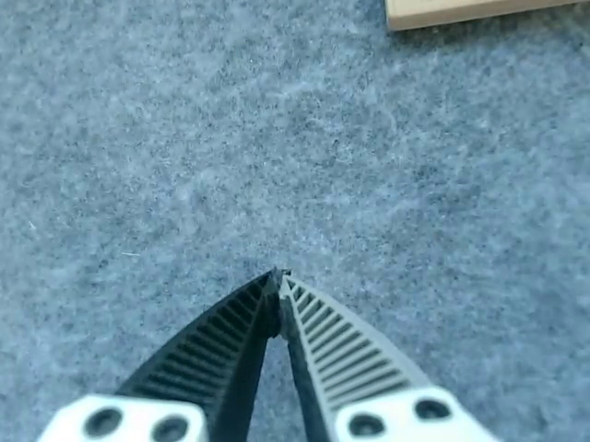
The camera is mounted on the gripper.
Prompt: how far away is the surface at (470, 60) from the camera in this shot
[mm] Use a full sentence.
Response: Judging by eye, the surface at (470, 60) is 125 millimetres from the camera.

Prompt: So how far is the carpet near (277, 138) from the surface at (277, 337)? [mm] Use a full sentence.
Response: Going straight from the carpet near (277, 138) to the surface at (277, 337) covers 65 millimetres.

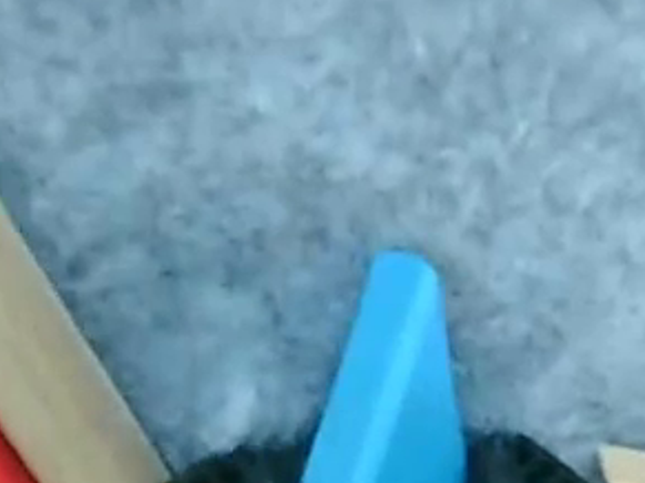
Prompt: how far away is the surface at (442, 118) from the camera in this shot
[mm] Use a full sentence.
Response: Judging by eye, the surface at (442, 118) is 100 millimetres from the camera.

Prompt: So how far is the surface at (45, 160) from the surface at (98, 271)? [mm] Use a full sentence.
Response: Going straight from the surface at (45, 160) to the surface at (98, 271) covers 13 millimetres.

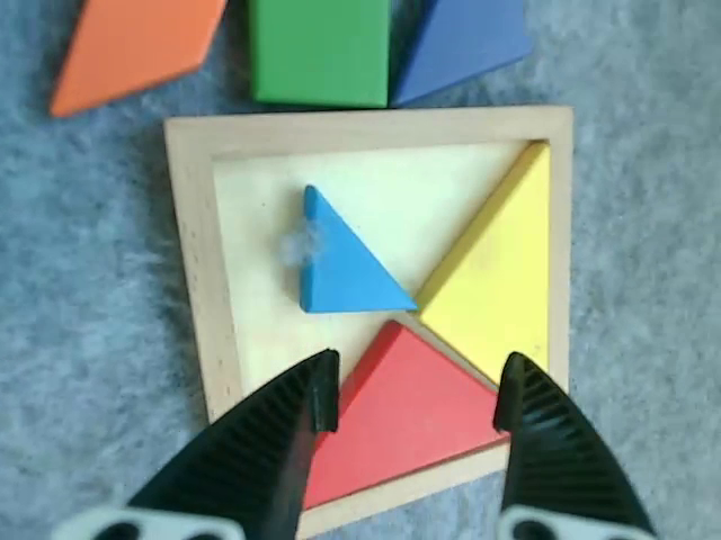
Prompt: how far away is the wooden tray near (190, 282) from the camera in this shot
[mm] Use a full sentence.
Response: Judging by eye, the wooden tray near (190, 282) is 123 millimetres from the camera.

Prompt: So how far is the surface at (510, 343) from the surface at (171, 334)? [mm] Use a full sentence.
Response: Going straight from the surface at (510, 343) to the surface at (171, 334) covers 104 millimetres.

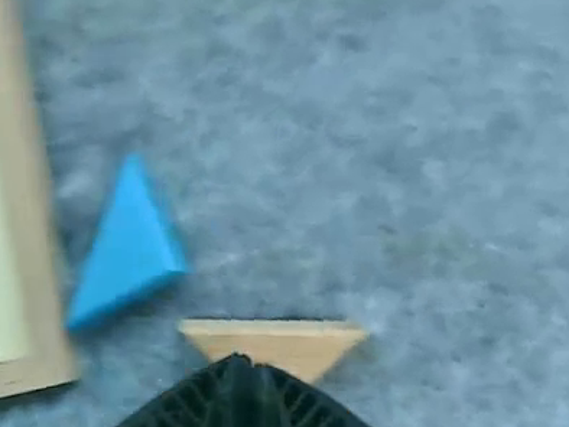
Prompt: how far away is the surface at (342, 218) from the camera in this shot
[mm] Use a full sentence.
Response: Judging by eye, the surface at (342, 218) is 171 millimetres from the camera.

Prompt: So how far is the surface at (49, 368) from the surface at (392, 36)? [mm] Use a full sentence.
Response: Going straight from the surface at (49, 368) to the surface at (392, 36) covers 124 millimetres.

